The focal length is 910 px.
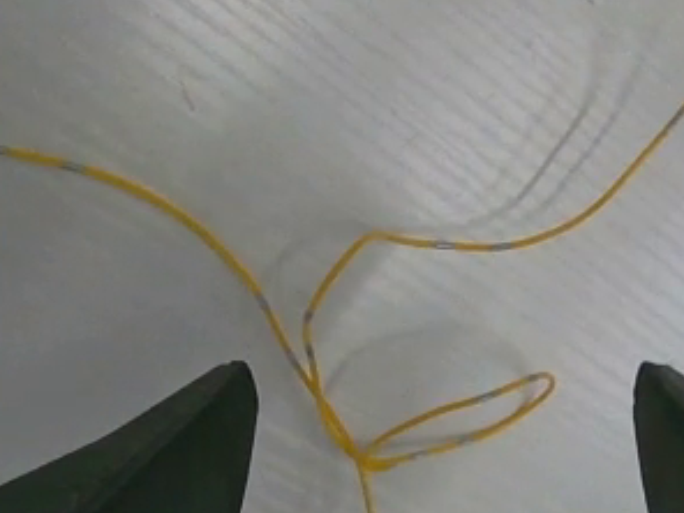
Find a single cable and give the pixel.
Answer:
(470, 246)

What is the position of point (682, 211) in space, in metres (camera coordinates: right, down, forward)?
(0.081, -0.011, 0.210)

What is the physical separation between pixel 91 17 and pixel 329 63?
44mm

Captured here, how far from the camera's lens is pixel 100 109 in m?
0.170

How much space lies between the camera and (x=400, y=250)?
193 mm

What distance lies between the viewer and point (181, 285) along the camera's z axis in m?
0.182

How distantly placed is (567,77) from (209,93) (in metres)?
0.077

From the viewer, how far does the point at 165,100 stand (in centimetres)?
17.3

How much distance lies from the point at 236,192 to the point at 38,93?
0.040 metres

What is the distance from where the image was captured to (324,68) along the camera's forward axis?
0.179 metres

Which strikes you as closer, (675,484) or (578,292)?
(675,484)

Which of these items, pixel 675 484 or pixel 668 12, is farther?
pixel 668 12

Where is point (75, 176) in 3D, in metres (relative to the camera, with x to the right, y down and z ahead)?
(-0.050, -0.014, 0.172)

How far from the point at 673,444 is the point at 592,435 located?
103 mm

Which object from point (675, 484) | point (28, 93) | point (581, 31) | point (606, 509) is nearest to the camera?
point (675, 484)

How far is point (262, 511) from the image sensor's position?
0.199m

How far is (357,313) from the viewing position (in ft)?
0.636

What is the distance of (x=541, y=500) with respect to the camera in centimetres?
22.0
